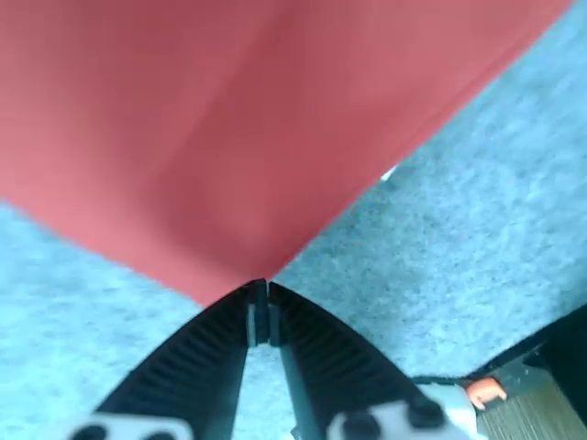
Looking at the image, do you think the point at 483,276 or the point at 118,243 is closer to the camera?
the point at 118,243

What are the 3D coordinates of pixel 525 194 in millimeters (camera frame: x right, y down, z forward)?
(89, -10, 158)

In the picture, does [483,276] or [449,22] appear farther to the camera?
[483,276]

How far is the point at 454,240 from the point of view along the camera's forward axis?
0.567ft

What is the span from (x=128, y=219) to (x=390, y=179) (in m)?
0.097

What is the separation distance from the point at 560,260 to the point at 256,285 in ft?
0.469

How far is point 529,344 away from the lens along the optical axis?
0.731ft

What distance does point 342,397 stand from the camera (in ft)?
0.283

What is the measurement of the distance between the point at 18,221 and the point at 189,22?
0.097 metres

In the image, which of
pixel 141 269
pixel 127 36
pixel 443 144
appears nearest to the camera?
pixel 127 36

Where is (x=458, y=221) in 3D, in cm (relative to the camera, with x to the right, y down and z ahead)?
(6.6, 0.0, 16.5)

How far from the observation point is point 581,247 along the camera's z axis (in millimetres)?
180

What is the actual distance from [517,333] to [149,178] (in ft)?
0.656

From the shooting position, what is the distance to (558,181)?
0.506 feet

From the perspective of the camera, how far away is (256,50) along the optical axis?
0.116 meters

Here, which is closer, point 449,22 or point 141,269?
point 449,22

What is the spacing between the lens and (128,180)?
14.2 centimetres

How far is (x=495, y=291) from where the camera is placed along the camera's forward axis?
0.198 metres

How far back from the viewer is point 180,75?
0.392 ft

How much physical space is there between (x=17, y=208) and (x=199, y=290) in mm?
72

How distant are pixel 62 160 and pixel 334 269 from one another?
111 mm

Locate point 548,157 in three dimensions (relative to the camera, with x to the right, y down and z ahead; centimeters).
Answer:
(9.0, -2.3, 14.6)

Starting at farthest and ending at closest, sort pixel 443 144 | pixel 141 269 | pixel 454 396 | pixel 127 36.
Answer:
pixel 454 396, pixel 141 269, pixel 443 144, pixel 127 36
